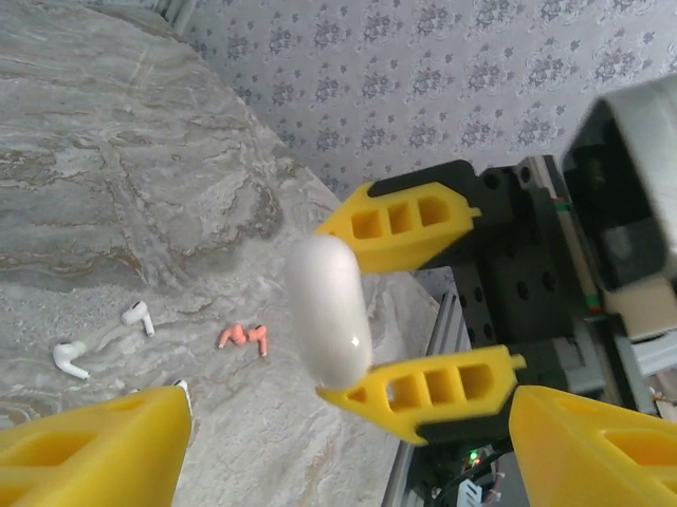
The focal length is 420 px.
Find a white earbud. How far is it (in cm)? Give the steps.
Pixel: (67, 351)
Endpoints: (67, 342), (72, 375)
Size in the image = √((72 - 67)² + (375 - 342)²) = 33 px
Real size ≈ 2.5 cm
Depth = focal length · real size / size in the image = 420 · 2.5 / 33 = 31.8 cm
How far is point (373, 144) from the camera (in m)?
0.737
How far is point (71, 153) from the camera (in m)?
0.421
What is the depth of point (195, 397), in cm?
36.0
